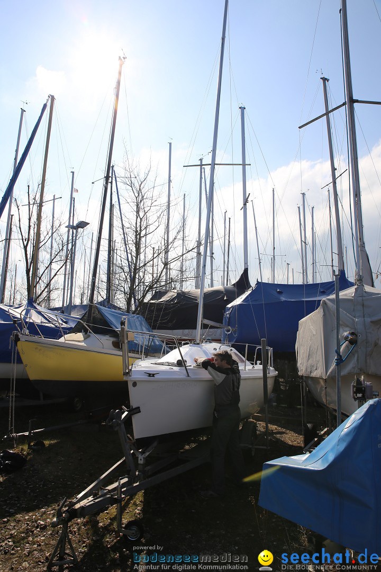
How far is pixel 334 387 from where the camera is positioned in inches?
227

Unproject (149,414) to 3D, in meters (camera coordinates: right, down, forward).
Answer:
(-0.53, 1.65, 4.64)

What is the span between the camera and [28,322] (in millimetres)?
9539

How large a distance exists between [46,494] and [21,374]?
191 inches

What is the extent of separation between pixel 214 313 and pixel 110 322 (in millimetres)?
8060

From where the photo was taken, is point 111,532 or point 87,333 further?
point 87,333

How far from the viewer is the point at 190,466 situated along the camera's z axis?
4.86 metres

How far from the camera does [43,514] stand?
4.24 m

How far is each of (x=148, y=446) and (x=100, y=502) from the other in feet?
4.08

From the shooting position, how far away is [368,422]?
9.41 feet

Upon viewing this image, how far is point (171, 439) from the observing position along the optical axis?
5.25 meters

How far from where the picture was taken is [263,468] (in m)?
3.26

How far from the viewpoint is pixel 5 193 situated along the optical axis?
34.1 feet

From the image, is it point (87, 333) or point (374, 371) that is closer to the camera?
point (374, 371)

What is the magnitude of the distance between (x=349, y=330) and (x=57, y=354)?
560 cm

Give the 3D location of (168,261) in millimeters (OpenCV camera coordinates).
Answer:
(-893, -956, 14375)

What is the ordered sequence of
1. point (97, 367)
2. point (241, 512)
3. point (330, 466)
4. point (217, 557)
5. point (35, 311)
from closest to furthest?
point (330, 466) < point (217, 557) < point (241, 512) < point (97, 367) < point (35, 311)

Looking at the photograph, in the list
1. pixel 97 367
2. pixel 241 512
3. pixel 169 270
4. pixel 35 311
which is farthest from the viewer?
pixel 169 270

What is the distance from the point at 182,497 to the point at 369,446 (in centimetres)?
288

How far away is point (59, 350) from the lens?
7.51m

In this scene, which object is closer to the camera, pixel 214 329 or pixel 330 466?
pixel 330 466

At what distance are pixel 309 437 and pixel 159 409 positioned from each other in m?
3.06

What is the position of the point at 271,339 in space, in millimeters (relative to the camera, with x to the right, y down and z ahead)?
(2490, 1630, 11094)
